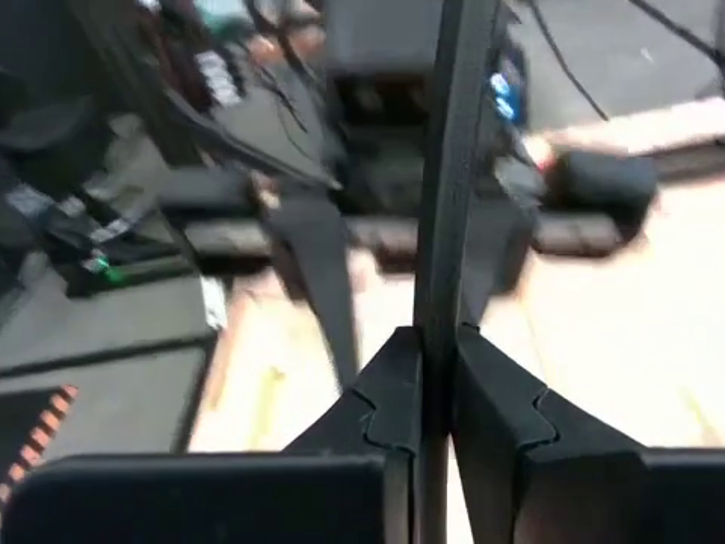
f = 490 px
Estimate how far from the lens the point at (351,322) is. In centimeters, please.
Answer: Its depth is about 16 centimeters.
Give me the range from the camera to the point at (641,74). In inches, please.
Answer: That's 99 inches.
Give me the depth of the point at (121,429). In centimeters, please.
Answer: The depth is 171 centimeters.
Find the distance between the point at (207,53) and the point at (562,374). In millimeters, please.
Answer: It's about 1644 millimeters.
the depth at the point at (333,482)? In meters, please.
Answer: Around 0.04 meters.
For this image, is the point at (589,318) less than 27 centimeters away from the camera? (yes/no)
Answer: no
